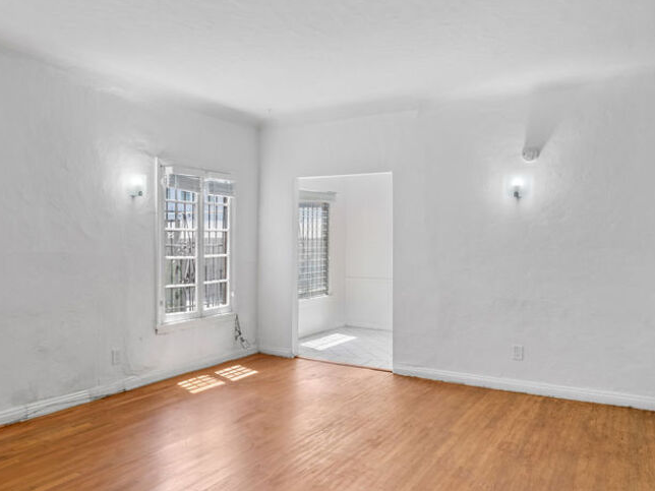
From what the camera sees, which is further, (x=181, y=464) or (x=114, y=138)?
(x=114, y=138)

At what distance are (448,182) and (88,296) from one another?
3.66 metres

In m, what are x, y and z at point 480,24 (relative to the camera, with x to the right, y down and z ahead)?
(1.03, -1.49, 3.73)

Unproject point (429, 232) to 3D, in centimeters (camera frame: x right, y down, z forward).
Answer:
(106, -13, 565)

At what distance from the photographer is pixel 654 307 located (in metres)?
4.73

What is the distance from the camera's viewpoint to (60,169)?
14.4ft

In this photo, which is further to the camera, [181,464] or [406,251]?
[406,251]

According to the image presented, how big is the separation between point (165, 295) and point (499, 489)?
11.9 feet

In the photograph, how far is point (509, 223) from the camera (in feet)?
17.4

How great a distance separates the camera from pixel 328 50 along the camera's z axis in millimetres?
4129

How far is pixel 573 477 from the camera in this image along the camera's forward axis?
130 inches

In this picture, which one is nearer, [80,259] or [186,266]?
[80,259]

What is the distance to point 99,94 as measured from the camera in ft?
15.5

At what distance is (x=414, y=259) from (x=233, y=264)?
214 cm

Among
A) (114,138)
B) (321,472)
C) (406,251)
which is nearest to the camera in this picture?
(321,472)

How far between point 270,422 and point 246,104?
10.9 ft

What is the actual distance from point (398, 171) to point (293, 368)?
2.48 meters

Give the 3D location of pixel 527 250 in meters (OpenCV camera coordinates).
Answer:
(1.90, 0.06, 5.22)

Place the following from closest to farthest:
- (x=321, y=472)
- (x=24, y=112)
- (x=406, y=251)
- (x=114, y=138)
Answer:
(x=321, y=472) → (x=24, y=112) → (x=114, y=138) → (x=406, y=251)

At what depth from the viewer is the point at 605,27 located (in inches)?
151

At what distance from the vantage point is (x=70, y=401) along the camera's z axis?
4.42 metres

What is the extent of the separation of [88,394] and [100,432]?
0.85m

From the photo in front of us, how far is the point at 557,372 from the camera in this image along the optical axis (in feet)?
16.7
